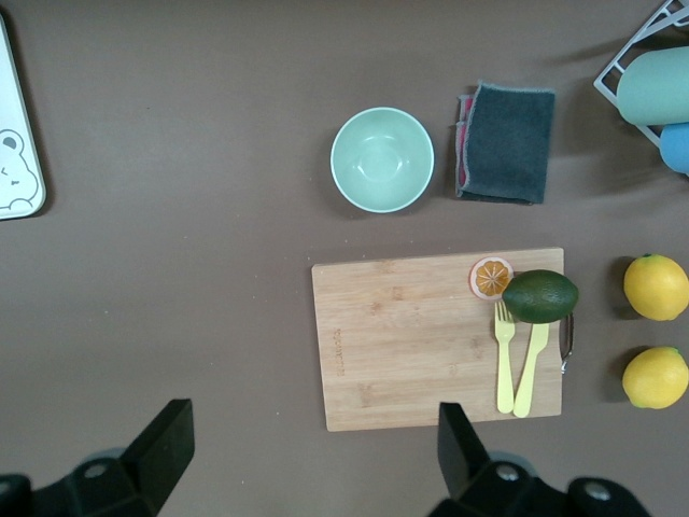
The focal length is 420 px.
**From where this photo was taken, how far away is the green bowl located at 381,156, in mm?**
Approximately 523mm

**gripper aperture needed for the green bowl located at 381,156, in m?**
Approximately 0.120m

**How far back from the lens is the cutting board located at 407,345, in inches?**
Approximately 22.2in

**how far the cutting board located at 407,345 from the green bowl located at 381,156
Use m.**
Approximately 0.251m

